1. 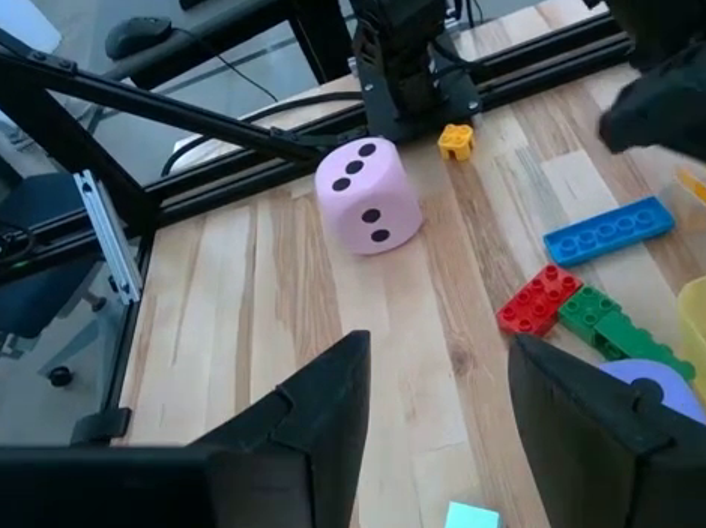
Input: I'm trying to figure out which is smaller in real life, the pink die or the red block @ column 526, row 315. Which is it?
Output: red block
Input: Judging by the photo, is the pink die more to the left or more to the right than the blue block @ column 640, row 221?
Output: left
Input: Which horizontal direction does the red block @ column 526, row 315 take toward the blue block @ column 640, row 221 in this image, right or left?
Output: right
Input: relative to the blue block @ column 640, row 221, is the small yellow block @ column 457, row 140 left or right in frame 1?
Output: left
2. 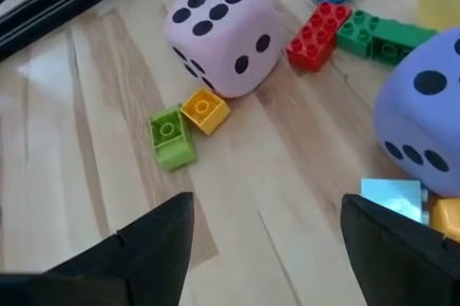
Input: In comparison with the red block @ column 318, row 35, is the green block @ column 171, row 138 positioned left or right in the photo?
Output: left
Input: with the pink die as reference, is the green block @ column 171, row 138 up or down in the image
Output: down
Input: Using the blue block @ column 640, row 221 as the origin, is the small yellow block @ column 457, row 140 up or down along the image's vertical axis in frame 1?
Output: up
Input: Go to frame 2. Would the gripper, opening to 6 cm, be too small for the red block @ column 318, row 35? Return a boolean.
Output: False
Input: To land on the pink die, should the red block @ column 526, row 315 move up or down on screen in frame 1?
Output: up
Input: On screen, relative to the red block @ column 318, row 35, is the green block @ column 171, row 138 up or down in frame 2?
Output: down
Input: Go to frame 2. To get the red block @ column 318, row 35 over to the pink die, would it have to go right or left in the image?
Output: left
